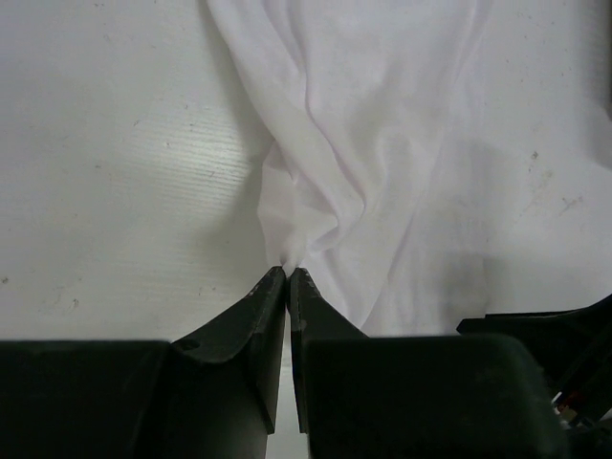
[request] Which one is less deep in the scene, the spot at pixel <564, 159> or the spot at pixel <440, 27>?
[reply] spot at pixel <440, 27>
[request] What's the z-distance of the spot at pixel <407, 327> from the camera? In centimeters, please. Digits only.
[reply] 29.2
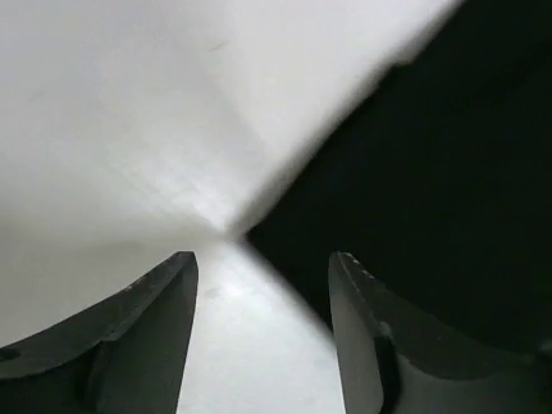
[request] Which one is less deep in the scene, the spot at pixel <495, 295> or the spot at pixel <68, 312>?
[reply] spot at pixel <68, 312>
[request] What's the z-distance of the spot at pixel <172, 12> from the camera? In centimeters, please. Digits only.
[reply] 17.1
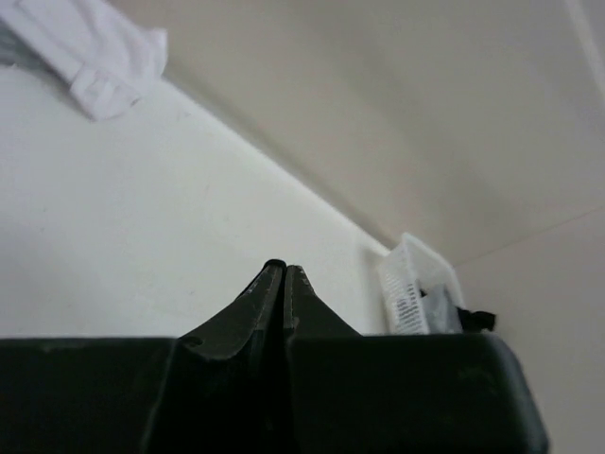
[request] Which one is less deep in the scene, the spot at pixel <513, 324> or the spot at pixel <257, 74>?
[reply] spot at pixel <257, 74>
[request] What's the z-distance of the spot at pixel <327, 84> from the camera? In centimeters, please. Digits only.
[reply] 66.2
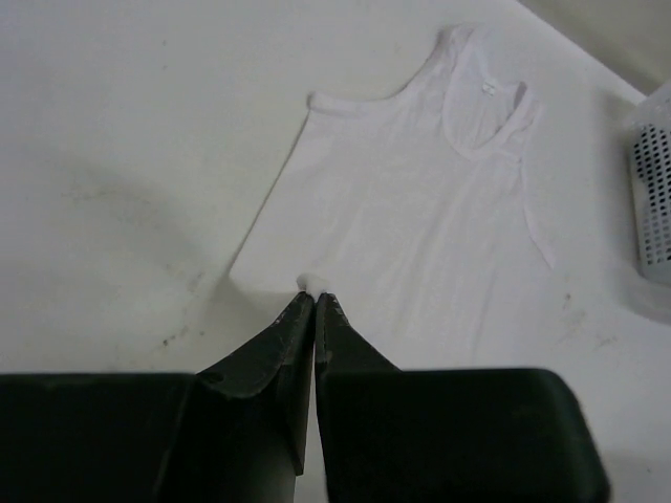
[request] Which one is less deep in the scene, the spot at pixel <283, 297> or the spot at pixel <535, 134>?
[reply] spot at pixel <283, 297>
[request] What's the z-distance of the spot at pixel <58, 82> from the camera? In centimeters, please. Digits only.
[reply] 30.7
